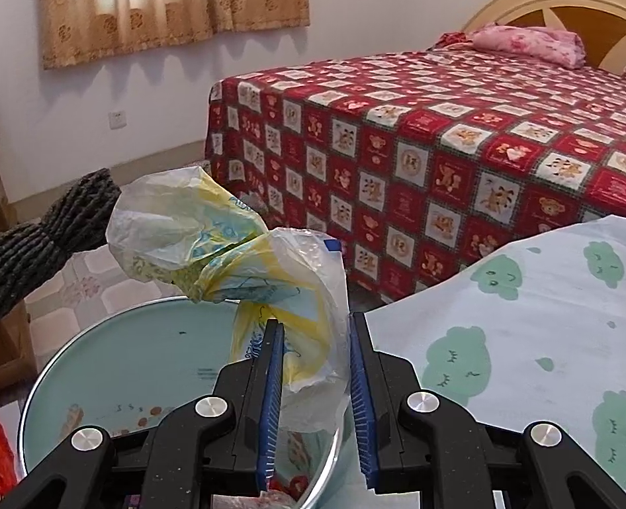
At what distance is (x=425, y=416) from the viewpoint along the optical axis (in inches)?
2.93

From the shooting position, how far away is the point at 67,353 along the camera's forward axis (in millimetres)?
267

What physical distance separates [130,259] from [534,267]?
1.023ft

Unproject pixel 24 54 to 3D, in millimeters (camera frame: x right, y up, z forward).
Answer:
(-1329, 891, 1361)

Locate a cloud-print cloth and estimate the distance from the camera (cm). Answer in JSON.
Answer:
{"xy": [613, 388], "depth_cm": 21.0}

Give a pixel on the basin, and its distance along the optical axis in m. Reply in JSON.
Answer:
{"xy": [104, 375], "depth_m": 0.302}

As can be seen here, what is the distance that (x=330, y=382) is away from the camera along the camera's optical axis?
0.12 metres

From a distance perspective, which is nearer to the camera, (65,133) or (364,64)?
(364,64)

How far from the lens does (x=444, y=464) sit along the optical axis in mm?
62

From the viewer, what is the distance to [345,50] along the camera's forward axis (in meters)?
2.52

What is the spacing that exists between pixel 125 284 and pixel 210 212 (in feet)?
4.30

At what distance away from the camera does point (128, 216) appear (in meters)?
0.16

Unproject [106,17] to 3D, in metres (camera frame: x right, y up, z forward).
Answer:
(-0.969, 1.091, 1.497)

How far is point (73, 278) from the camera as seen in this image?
1327 millimetres

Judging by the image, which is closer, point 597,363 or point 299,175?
point 597,363

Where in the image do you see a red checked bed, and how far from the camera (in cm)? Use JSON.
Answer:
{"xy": [481, 143], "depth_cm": 64.0}

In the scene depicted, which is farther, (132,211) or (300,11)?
(300,11)

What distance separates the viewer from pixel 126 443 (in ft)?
0.24

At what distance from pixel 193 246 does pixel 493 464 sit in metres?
0.12

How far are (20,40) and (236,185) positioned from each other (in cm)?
128.2
